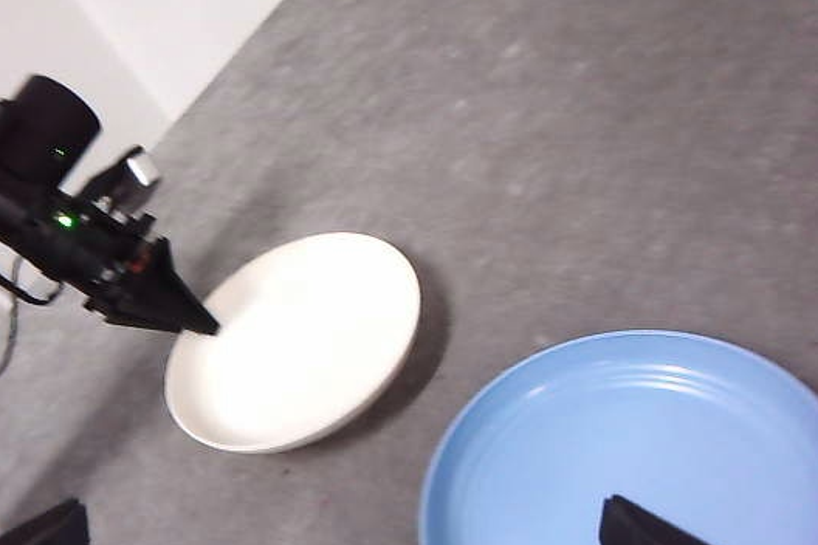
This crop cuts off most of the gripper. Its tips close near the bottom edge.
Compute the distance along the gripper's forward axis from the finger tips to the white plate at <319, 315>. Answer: about 0.393 m
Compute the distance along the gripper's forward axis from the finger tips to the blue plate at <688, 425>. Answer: about 0.213 m
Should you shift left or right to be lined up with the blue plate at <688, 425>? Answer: right
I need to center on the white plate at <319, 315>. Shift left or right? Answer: left
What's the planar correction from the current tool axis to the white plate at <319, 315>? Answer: 0.018 m left and 0.091 m down
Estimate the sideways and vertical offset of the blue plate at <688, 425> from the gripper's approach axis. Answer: 0.174 m right and 0.091 m down
